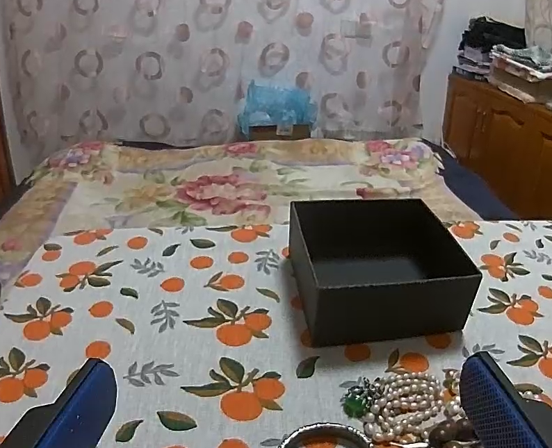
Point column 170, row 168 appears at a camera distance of 1.38 meters.
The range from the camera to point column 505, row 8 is 1.99 meters.
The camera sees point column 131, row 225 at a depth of 1.04 meters.
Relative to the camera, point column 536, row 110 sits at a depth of 1.54 meters.
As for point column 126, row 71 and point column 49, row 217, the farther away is point column 126, row 71.
